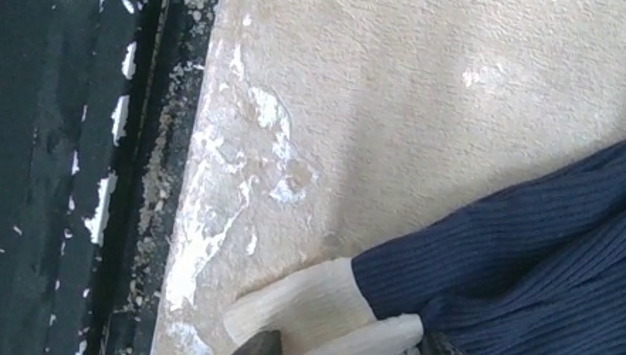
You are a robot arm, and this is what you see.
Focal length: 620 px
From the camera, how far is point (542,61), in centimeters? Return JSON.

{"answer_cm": 13.7}

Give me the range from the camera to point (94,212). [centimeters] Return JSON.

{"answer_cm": 15.5}

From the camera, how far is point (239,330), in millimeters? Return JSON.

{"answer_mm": 157}

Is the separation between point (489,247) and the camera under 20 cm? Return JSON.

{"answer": true}

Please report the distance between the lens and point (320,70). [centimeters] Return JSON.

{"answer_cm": 14.4}

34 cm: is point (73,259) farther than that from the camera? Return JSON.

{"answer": false}

